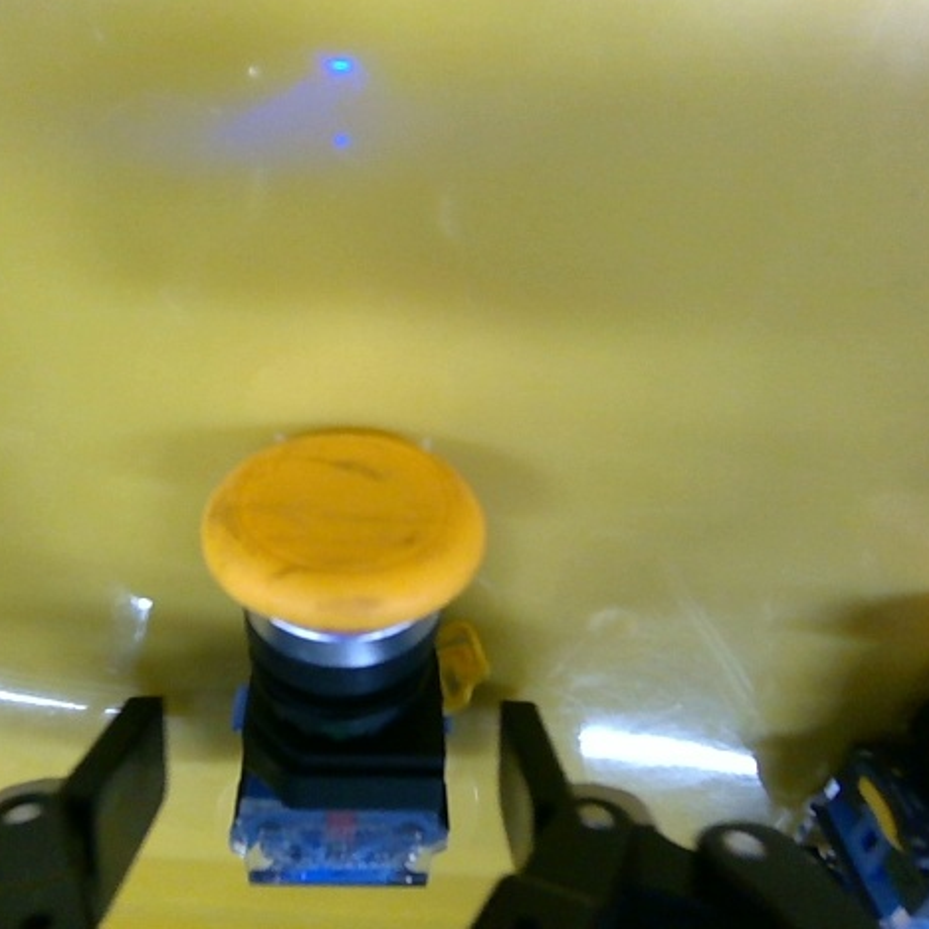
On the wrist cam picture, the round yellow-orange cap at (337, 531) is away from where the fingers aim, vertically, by 5.6 cm up.
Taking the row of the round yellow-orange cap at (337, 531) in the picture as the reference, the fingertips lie below it.
